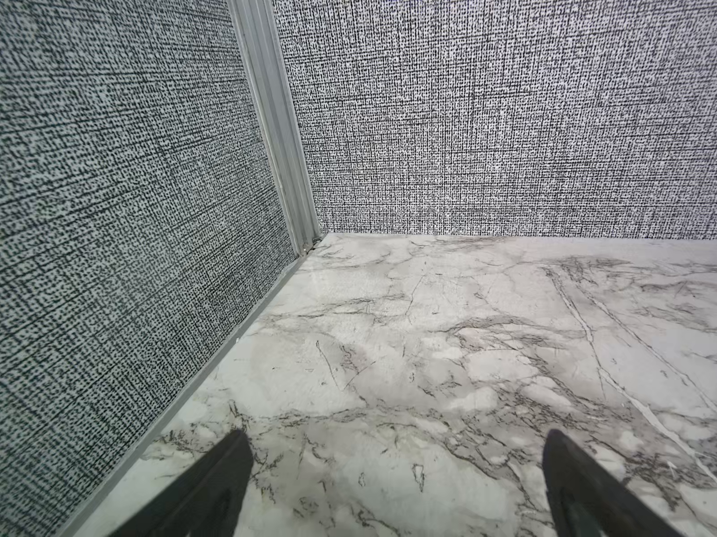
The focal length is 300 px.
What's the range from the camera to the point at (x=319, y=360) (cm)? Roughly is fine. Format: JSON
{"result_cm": 29}
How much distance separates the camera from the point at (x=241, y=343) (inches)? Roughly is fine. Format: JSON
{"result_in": 13}
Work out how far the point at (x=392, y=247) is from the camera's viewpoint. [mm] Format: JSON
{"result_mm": 452}
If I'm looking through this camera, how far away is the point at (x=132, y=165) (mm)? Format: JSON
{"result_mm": 315}
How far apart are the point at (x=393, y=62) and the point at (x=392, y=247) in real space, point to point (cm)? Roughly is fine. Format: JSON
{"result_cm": 24}
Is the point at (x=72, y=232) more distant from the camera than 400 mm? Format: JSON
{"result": false}
